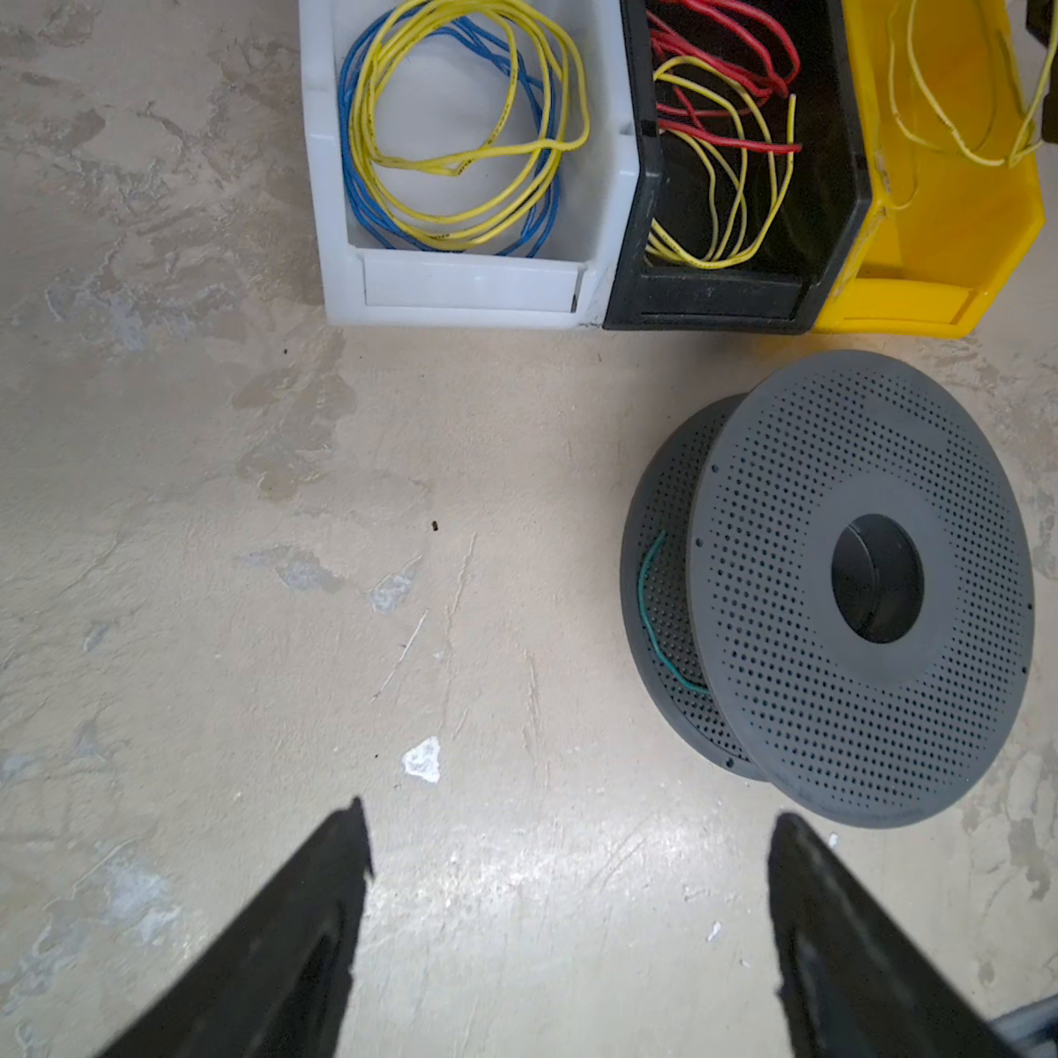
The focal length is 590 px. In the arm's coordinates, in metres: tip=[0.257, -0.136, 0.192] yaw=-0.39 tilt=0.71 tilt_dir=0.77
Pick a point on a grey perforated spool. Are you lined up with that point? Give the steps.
Grey perforated spool: at (810, 460)
Spot straight below the gripper: (427, 709)
Gap right in the picture ≈ 0.152 m
Gap up in the picture ≈ 0.100 m
Picture right, in the arm's axes = (cos(yaw), sin(yaw)) = (cos(-0.39), sin(-0.39)) = (0.925, -0.380)
Picture up, in the arm's axes = (-sin(yaw), cos(yaw)) = (0.380, 0.925)
Move = gap right · picture right + gap up · picture up = 0.152 · (0.925, -0.380) + 0.100 · (0.380, 0.925) = (0.179, 0.035) m
Goal = tip + move = (0.257, -0.136) + (0.179, 0.035) = (0.436, -0.101) m
Distance to move = √(0.179² + 0.035²) = 0.182 m
Lined up (within 0.02 m)? 0.182 ≥ 0.02, so no
